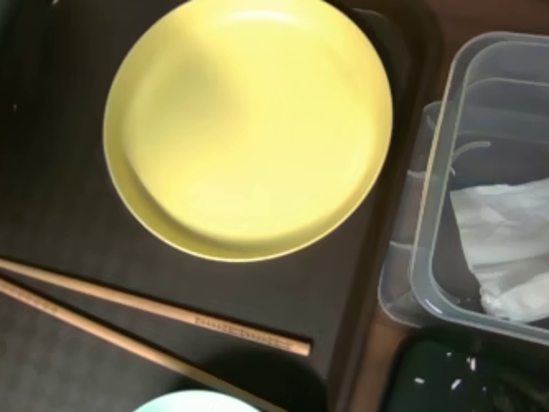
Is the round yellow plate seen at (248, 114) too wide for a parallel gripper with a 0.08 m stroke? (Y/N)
Y
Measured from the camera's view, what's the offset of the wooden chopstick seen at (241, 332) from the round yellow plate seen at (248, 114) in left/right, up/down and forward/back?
Left by 0.006 m / down by 0.142 m / back by 0.023 m
